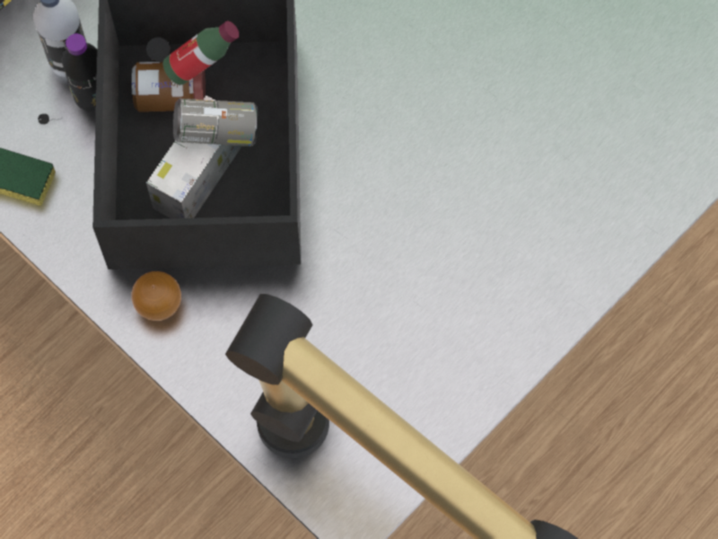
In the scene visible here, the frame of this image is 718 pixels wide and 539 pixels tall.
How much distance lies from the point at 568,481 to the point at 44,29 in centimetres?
137.6

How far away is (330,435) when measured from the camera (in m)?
2.654

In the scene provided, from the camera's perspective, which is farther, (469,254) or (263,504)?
(263,504)

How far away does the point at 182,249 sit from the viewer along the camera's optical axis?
2681mm

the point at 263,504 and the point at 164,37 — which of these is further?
the point at 263,504

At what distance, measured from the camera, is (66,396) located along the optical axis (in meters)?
3.497

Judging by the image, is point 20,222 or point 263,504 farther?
point 263,504

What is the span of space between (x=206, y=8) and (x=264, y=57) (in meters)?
0.144

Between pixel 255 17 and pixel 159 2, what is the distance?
6.17 inches

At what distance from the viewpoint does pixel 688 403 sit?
3.492 metres

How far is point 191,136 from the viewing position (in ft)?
8.739

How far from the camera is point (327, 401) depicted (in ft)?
7.523

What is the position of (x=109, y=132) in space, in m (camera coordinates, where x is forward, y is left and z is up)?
(2.738, 0.385, 0.211)

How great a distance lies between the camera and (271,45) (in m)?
2.889

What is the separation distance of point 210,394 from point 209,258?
21.0 centimetres

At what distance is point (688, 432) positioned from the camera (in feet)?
11.387

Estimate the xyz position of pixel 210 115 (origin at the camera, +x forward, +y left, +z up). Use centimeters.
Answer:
(266.0, 22.3, 23.1)
